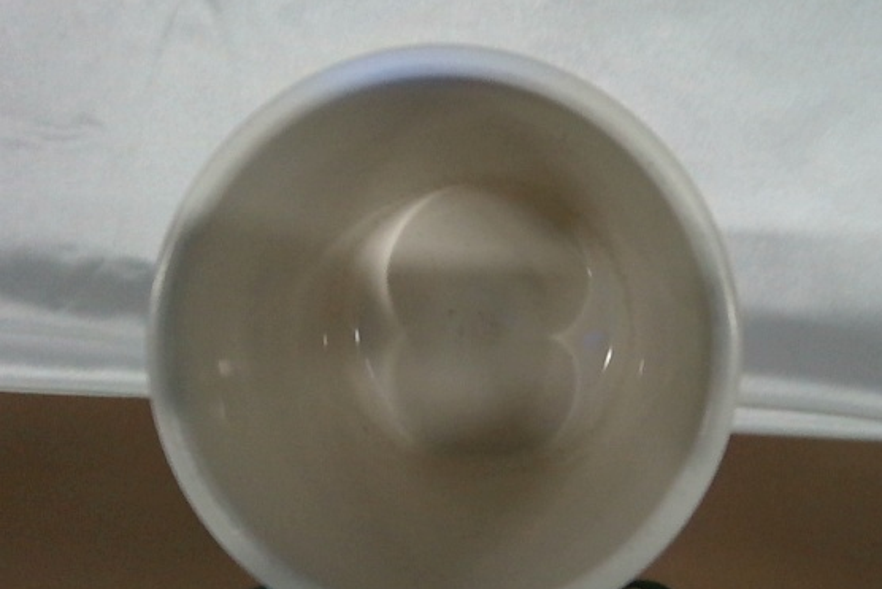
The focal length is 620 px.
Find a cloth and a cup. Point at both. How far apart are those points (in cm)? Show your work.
Cloth: at (822, 76), depth ≈ 23.5 cm
Cup: at (446, 342), depth ≈ 17.6 cm
Gap in the image plane ≈ 17.1 cm
Depth gap = 23.5 − 17.6 = 5.9 cm
Total distance = √(gap in the image plane² + depth gap²) = √(17.1² + 5.9²) = 18.1 cm
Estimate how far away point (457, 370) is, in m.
0.176
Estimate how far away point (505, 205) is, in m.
0.169
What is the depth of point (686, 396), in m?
0.111
